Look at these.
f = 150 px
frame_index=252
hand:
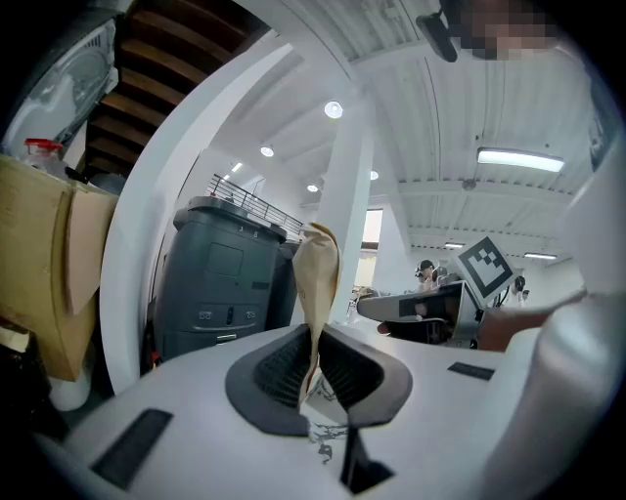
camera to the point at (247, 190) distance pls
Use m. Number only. 5.52
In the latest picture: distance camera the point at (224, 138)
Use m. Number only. 3.88
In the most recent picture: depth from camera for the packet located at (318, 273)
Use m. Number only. 0.09
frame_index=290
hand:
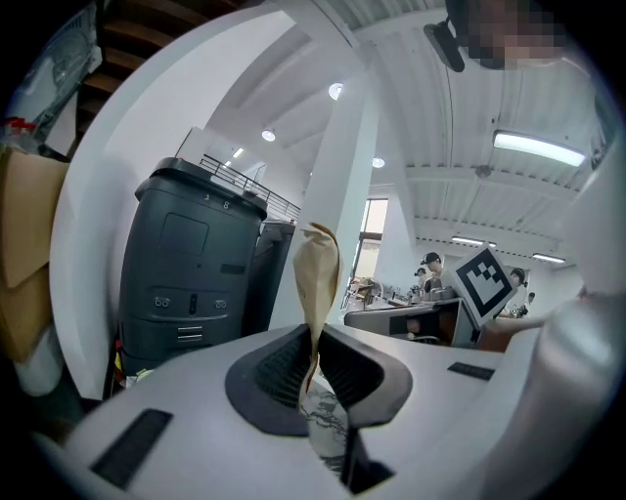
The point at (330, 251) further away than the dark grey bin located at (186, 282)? No.
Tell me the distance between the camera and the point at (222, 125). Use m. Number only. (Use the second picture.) 3.56
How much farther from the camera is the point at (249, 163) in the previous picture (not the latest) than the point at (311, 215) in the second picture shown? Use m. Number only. 4.19
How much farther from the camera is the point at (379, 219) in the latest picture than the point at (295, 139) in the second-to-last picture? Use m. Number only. 1.49
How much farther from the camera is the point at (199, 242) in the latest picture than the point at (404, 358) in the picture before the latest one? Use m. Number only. 0.40
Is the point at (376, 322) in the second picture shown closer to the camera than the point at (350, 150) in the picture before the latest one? Yes.
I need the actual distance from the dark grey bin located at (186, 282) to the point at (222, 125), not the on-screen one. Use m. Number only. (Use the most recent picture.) 5.88
